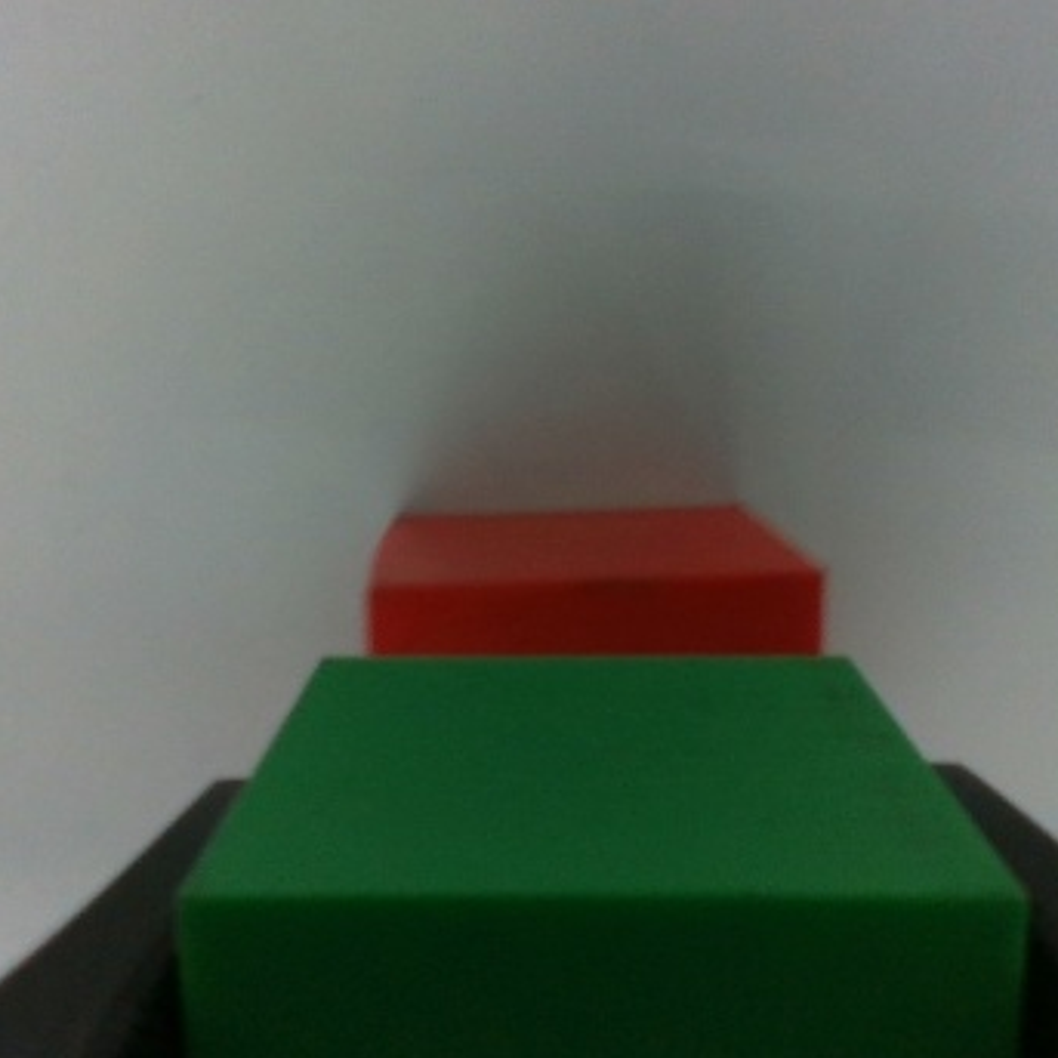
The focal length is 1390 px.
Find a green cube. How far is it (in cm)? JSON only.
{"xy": [587, 880], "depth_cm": 9.2}
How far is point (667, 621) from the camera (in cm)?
16.5
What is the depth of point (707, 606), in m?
0.166
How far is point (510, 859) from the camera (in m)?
0.095
